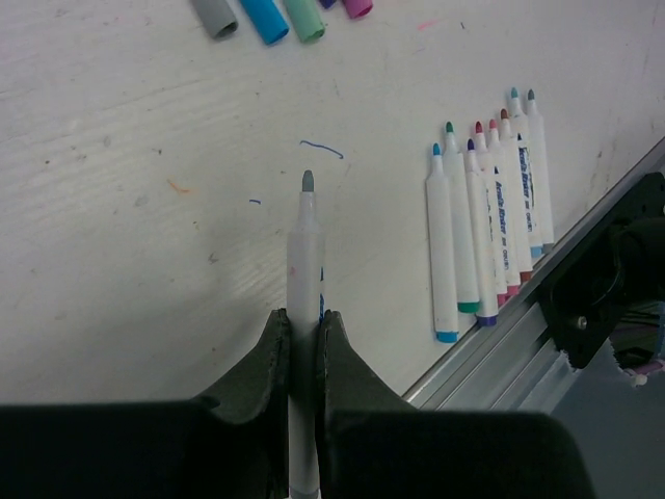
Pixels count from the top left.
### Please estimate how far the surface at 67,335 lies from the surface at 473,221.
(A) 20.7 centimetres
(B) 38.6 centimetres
(A) 20.7 centimetres

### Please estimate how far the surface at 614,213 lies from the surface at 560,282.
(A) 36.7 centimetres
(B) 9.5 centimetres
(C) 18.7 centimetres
(B) 9.5 centimetres

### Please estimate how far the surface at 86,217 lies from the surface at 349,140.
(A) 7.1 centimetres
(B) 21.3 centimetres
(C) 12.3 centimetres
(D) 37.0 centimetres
(C) 12.3 centimetres

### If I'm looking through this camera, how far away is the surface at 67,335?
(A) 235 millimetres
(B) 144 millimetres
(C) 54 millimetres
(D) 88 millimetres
(B) 144 millimetres

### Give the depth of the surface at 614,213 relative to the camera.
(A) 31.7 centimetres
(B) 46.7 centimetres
(A) 31.7 centimetres

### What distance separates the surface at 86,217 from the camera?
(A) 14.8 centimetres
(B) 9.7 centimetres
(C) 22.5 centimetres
(A) 14.8 centimetres

